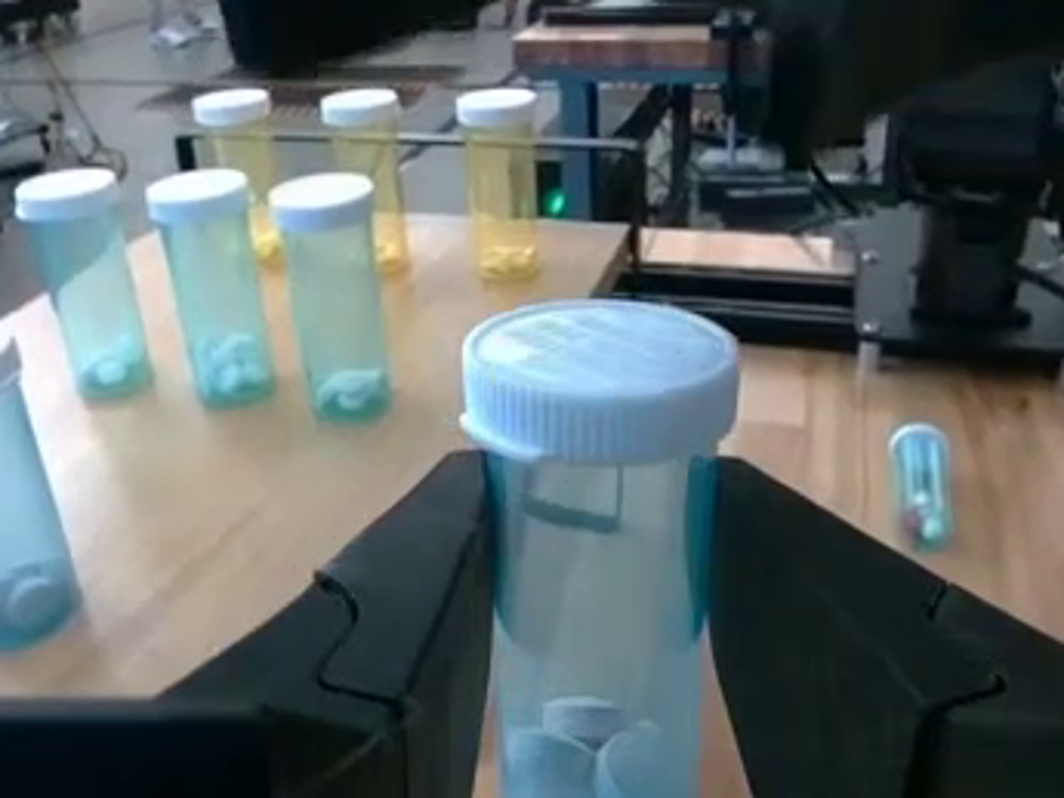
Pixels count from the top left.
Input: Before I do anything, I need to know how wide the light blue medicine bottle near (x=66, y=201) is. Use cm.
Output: Somewhere near 2.3 centimetres.
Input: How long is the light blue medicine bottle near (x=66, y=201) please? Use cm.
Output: Roughly 6.4 centimetres at its longest.
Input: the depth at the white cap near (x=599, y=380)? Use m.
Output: Roughly 0.094 metres.
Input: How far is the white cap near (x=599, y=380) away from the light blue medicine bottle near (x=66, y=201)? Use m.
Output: Approximately 0.215 metres.
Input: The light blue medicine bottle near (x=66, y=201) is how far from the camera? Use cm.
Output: Depth: 26.3 centimetres.
